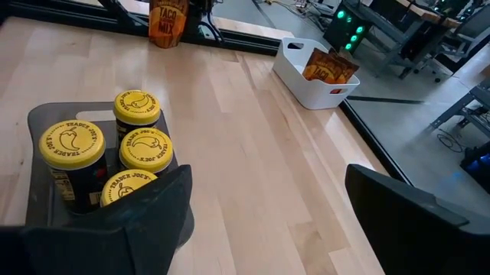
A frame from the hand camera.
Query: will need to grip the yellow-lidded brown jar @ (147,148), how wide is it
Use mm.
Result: 48
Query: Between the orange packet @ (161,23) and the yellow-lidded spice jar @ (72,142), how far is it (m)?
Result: 0.409
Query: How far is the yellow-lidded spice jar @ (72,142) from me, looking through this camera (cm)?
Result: 22.3
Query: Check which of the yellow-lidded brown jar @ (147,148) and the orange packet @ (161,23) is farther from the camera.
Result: orange packet
